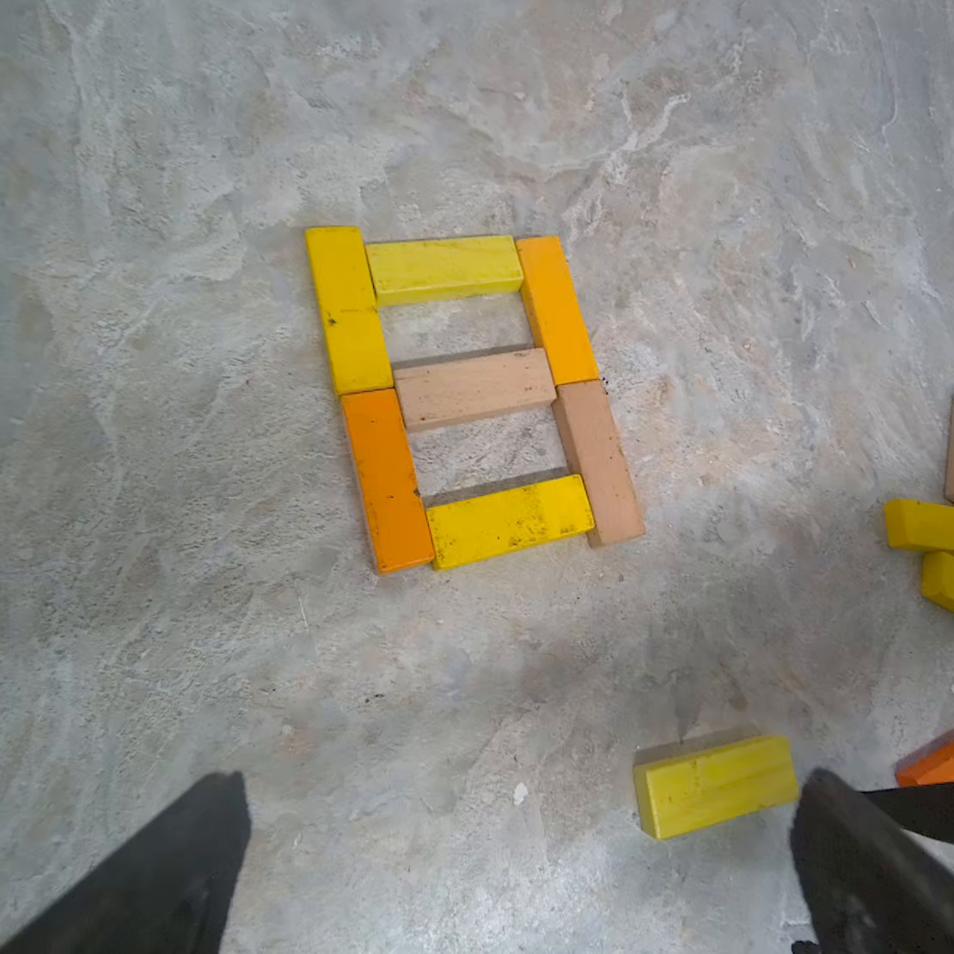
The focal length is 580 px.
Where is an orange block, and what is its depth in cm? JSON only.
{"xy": [397, 518], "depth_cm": 28.1}
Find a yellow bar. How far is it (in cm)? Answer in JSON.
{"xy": [419, 272], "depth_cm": 32.1}
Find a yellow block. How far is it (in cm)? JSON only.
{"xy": [694, 791], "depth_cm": 28.9}
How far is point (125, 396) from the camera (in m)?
0.270
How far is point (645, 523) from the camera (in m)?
0.337
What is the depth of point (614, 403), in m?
0.353
